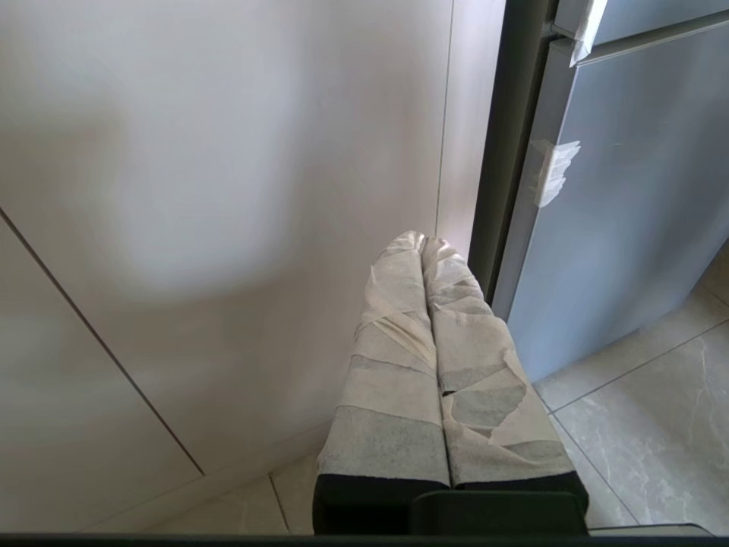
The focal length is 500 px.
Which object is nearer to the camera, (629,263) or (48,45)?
(48,45)

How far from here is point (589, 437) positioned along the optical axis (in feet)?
3.556

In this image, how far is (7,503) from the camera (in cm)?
74.0

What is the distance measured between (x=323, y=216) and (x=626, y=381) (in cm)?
90.6

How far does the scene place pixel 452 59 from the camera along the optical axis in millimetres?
565

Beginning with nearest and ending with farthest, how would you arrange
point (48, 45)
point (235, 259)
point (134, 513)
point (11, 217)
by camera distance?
point (48, 45), point (11, 217), point (235, 259), point (134, 513)

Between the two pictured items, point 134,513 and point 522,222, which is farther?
point 134,513

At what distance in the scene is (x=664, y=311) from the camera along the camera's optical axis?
1218mm

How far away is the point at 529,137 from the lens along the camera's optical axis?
2.156ft

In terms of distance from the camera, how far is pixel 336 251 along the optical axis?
693mm

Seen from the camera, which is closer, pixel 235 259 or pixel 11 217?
pixel 11 217

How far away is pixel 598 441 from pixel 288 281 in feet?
2.620

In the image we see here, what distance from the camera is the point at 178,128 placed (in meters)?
0.480

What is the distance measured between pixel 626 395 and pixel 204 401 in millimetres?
923

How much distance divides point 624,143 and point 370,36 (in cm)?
38.2

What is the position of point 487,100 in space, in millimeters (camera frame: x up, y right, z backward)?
(217, 151, -635)

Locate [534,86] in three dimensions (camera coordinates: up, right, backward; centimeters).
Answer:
(22.5, 20.4, -61.1)

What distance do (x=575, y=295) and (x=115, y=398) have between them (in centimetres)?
76.6

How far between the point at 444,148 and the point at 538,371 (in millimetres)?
642

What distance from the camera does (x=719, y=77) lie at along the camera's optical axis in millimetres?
669

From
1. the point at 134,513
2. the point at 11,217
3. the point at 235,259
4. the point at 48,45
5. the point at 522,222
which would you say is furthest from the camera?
the point at 134,513

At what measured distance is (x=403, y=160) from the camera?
25.01 inches

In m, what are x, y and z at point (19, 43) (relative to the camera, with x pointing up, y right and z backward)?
(0.170, -0.255, -0.382)
